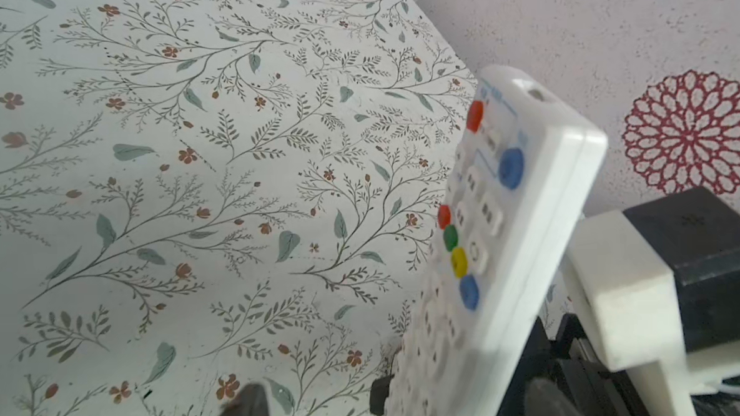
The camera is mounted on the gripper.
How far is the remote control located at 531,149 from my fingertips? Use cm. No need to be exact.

6 cm away.

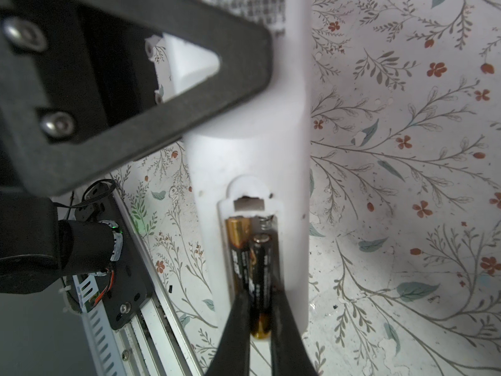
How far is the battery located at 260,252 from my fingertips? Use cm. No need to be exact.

3 cm away.

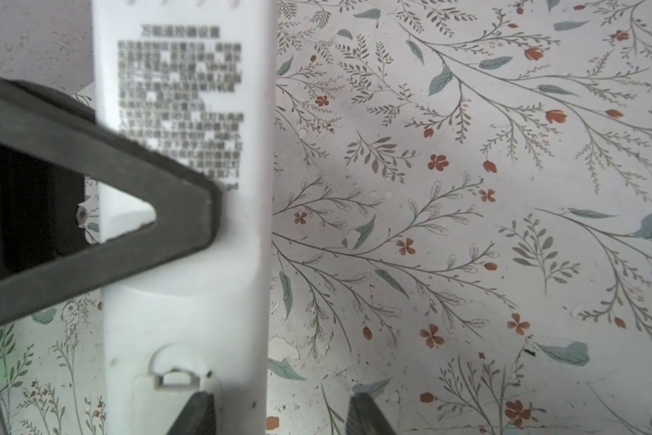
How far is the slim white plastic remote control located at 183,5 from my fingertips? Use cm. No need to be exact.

10 cm away.

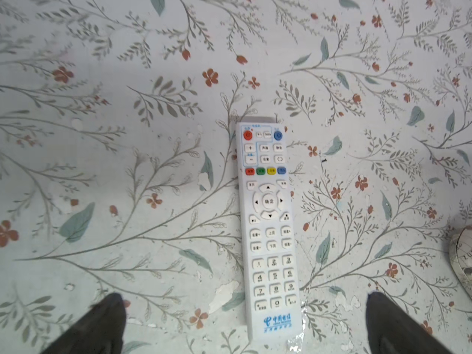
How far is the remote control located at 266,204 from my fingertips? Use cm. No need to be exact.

14 cm away.

